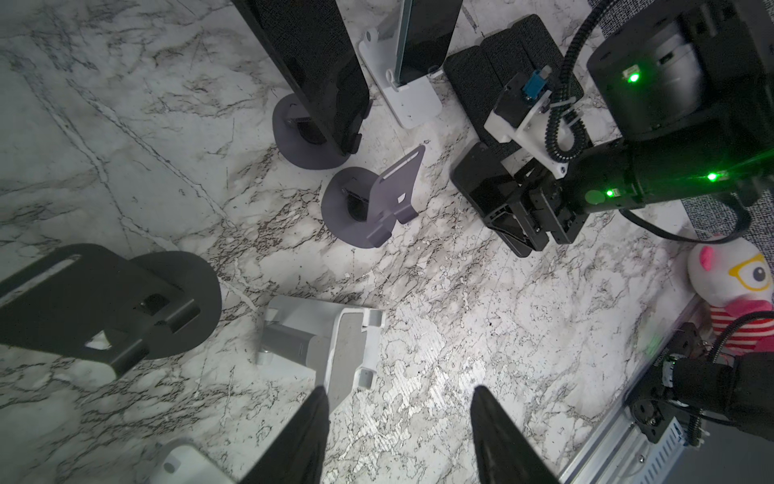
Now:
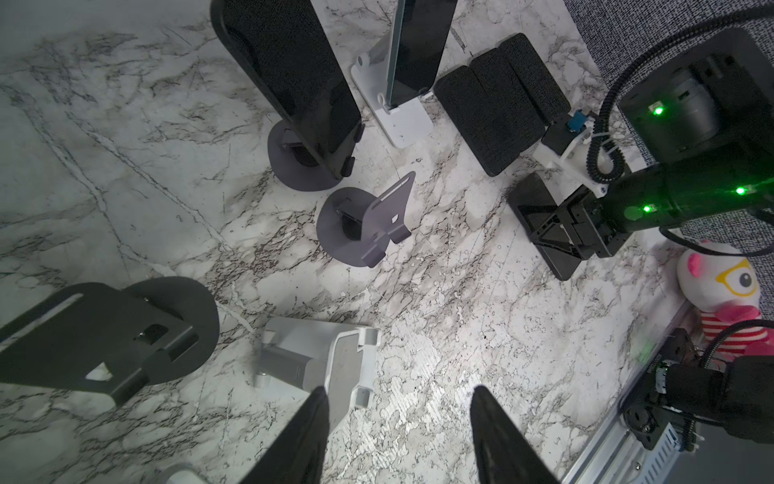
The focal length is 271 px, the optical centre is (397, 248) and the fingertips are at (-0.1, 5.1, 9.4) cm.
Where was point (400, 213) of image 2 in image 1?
[407, 193]
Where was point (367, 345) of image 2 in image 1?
[371, 326]
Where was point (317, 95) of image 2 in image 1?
[324, 63]
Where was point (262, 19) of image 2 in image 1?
out of view
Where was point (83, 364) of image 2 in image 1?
[81, 329]
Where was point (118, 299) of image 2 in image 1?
[116, 263]
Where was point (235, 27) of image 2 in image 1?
out of view
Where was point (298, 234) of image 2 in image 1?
[302, 213]
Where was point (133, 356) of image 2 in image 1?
[133, 326]
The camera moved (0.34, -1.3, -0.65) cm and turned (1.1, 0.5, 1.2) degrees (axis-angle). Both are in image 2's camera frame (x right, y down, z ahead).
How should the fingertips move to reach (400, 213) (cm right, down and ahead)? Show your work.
Same point in image 1: (407, 193)
Lens distortion: small, but non-square pixels can throw off triangulation
Depth by eye ≈ 25.5 cm
Right of the camera ≈ 0.3 cm
Down from the camera ≈ -3.1 cm
From the fingertips = (right, down, depth) − fingertips = (0.3, -3.1, 25.5) − (-0.1, 5.1, 9.4) = (0.4, -8.2, 16.1) cm
Between the fingers? no
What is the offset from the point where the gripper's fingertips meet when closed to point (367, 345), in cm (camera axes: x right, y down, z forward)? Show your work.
Same point in image 1: (371, 326)
Lens distortion: small, but non-square pixels can throw off triangulation
Depth by eye ≈ 27.9 cm
Right of the camera ≈ -3.1 cm
Down from the camera ≈ 9.3 cm
From the fingertips = (right, down, depth) − fingertips = (-3.1, 9.3, 27.9) − (-0.1, 5.1, 9.4) = (-3.0, 4.2, 18.5) cm
Between the fingers? no
